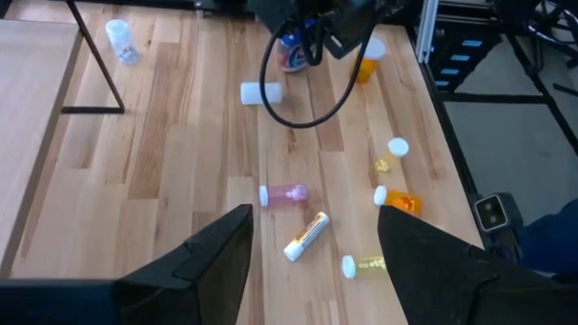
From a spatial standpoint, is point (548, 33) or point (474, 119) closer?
point (474, 119)

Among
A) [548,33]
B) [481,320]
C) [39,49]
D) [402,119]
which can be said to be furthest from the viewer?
[548,33]

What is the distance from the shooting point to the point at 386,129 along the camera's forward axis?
50.7 cm

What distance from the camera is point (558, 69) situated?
1.988 m

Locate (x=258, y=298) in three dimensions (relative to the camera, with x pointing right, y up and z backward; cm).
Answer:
(-3.6, -16.1, -36.1)

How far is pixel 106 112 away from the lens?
452mm

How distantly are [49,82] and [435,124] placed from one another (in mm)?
532

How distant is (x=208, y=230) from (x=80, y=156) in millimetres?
421

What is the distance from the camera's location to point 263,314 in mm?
354

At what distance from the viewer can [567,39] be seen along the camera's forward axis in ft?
6.289

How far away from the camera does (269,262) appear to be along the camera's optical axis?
1.256 feet

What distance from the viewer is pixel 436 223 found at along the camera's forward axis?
0.437 m

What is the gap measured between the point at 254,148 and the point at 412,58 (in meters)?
0.372

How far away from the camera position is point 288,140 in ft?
1.546

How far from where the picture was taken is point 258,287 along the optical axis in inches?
14.46

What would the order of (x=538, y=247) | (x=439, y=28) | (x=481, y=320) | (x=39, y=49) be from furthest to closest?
1. (x=439, y=28)
2. (x=538, y=247)
3. (x=39, y=49)
4. (x=481, y=320)

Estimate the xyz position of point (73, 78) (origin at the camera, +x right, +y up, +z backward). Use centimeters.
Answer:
(-32.7, 12.8, -47.3)

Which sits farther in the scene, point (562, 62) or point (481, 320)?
point (562, 62)

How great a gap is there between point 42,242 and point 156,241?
0.127 metres

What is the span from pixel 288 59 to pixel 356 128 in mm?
159

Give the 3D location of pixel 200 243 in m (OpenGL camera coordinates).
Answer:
(-0.021, -0.020, -0.074)

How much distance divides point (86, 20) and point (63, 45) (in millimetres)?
279
